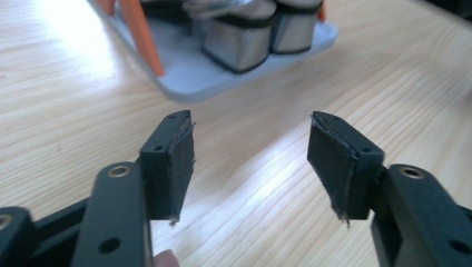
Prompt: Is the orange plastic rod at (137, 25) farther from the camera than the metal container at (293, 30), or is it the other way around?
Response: The metal container

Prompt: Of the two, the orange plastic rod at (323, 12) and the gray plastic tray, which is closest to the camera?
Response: The gray plastic tray

